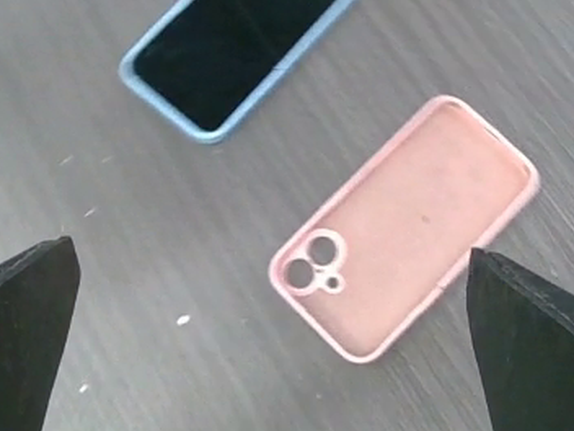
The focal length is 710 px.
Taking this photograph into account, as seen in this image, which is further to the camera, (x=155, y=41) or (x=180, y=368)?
(x=155, y=41)

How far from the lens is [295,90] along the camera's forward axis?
415 millimetres

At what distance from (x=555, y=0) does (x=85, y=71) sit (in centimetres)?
29.1

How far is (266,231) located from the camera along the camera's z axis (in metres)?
0.394

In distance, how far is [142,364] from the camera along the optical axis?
376mm

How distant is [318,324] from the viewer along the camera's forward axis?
1.230 ft

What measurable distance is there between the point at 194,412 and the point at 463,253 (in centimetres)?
16.7

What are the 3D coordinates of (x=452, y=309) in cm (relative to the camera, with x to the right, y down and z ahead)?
(8.9, 5.0, 38.5)

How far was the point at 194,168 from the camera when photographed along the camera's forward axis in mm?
403

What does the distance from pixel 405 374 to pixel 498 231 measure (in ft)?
0.309

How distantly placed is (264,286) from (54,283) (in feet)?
0.822

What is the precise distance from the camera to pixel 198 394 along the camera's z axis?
1.224 feet

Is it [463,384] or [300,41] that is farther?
[300,41]

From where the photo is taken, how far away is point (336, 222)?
1.290 feet

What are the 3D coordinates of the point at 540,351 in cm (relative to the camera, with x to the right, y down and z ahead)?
(3.9, 2.1, 10.9)

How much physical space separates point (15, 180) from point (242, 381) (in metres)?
0.171

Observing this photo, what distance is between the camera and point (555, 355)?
10.3cm

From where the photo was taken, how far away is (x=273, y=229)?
39.5 centimetres

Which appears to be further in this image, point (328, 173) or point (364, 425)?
point (328, 173)

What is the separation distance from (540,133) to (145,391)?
0.868 feet

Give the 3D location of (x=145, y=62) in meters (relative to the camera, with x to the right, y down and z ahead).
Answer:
(-0.083, -0.089, 0.408)
